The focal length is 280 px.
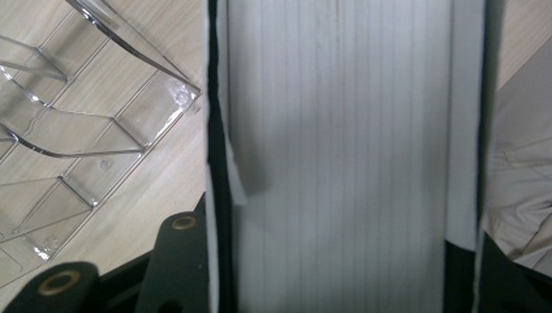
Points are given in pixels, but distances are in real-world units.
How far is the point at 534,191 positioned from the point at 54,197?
525 mm

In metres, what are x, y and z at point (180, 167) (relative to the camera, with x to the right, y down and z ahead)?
(-0.095, 0.011, 0.279)

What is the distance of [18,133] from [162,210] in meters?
0.16

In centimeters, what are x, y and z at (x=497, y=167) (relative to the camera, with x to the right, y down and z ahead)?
(28.5, 1.4, 36.0)

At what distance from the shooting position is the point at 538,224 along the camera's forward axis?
31.9 cm

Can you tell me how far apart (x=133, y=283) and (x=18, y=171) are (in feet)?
0.99

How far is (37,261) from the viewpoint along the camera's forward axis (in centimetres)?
28.2

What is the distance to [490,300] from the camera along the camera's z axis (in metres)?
0.05

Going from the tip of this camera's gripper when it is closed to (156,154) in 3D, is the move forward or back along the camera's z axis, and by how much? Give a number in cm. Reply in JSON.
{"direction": "forward", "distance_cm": 16.4}

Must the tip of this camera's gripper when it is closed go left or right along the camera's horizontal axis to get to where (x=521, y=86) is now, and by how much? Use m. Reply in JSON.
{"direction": "right", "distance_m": 0.291}

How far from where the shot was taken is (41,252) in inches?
11.09

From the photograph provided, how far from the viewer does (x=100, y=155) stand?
27.6 centimetres

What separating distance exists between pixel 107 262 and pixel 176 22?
0.811 ft

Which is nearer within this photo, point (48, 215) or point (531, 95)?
point (48, 215)

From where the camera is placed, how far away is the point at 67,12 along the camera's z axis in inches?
10.52

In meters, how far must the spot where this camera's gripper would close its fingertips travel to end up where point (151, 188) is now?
0.21

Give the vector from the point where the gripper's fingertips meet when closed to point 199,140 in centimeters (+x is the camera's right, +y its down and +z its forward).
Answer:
(-8.4, -2.4, 16.3)

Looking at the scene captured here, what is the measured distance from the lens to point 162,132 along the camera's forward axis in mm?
276

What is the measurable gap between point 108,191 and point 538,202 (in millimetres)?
469

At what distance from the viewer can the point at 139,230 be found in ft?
0.93

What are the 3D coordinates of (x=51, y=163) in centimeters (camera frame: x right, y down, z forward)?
(-22.2, 0.7, 27.6)

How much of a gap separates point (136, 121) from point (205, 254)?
24.9 centimetres

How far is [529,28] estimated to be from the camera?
0.887 ft

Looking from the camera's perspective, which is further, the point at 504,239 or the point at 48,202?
the point at 504,239

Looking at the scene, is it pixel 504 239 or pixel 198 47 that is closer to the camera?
pixel 198 47
